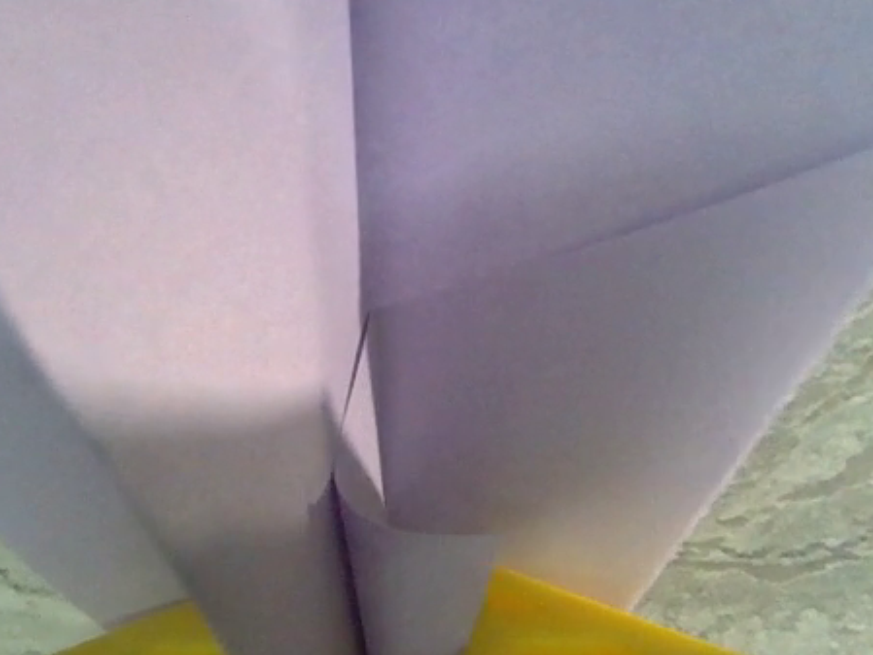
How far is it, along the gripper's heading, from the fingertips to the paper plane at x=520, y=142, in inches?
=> 0.2 inches
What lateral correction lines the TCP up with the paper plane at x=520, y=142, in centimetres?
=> 1.3 centimetres right
